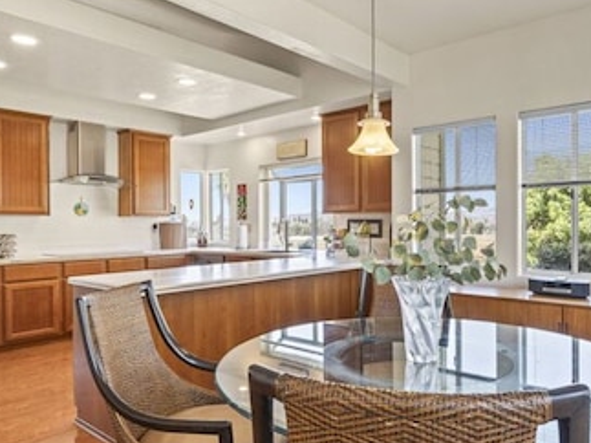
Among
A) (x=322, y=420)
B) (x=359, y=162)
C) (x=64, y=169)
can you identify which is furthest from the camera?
(x=64, y=169)

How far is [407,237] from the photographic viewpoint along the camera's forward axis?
2005mm

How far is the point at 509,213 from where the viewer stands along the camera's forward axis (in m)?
3.97

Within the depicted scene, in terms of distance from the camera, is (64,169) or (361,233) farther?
(64,169)

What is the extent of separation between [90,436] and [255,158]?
4680 millimetres

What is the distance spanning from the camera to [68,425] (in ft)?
10.5

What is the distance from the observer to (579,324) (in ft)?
10.3

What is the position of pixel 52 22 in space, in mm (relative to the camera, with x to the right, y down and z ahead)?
(-1564, -1286, 3396)

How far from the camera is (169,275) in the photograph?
3.39 m

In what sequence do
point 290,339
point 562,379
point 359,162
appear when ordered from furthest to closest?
point 359,162 > point 290,339 > point 562,379

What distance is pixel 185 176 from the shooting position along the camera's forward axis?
25.1 feet

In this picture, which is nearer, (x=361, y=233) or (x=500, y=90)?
(x=500, y=90)

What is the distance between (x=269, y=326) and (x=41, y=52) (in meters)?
2.66

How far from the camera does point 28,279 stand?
519 cm

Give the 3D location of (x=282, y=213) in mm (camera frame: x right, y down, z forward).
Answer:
(-154, -112, 6903)

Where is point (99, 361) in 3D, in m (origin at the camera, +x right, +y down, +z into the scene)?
(-0.65, 0.47, 1.73)

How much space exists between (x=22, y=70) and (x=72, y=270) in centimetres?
207

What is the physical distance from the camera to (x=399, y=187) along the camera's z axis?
4.71 m

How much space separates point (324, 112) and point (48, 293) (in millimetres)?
3422

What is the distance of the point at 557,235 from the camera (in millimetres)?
3764

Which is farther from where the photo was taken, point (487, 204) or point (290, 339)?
point (487, 204)

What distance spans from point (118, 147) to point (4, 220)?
5.17 ft

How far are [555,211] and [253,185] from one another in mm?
4258
